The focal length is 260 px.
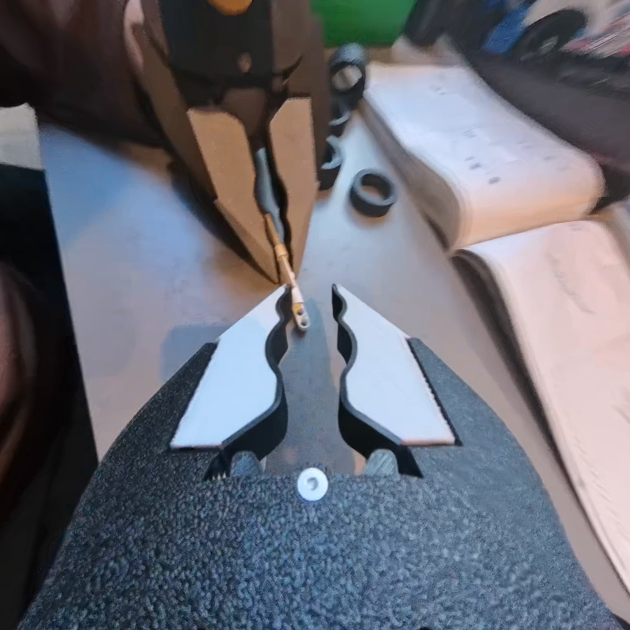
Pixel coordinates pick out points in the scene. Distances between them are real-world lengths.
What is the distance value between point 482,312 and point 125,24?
1.004 ft

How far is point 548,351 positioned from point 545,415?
48 millimetres

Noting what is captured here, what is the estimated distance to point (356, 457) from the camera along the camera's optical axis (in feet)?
0.52

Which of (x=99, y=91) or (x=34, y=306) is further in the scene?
(x=34, y=306)

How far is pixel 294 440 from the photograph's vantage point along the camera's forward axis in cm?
15.6

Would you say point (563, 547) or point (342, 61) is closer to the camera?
point (563, 547)

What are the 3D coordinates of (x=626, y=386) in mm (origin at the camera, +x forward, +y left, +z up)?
(223, -263, -60)

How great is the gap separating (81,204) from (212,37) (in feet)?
0.45

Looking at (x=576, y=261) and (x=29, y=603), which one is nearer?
(x=29, y=603)

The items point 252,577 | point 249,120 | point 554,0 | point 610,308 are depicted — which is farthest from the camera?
point 554,0

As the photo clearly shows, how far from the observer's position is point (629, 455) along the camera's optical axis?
0.658 ft

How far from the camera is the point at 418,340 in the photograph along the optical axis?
0.10m

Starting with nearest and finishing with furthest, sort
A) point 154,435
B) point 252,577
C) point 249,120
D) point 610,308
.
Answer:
point 252,577 < point 154,435 < point 249,120 < point 610,308

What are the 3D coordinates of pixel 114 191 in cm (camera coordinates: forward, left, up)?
(18.9, 14.3, 8.8)

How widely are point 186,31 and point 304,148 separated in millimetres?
68

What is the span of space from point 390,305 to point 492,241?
0.12m

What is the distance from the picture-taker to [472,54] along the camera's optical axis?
1.208 ft

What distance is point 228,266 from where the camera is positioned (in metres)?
0.19

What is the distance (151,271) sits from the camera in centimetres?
17.4

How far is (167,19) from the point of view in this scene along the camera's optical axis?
0.11 meters

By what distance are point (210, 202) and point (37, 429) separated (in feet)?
0.70

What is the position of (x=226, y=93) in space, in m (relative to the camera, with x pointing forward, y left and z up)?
(0.138, 0.046, 0.116)

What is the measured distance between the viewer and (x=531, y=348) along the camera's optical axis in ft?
0.65
